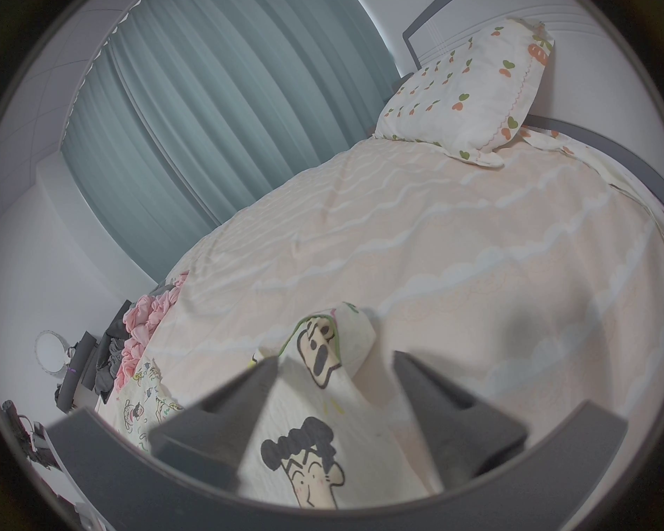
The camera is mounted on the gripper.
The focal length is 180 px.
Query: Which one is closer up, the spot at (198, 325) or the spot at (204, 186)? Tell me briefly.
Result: The spot at (198, 325), by the look of it.
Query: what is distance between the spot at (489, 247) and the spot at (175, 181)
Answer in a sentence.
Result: I'd say 183 centimetres.
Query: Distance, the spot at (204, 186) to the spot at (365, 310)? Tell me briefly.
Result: Approximately 158 centimetres.
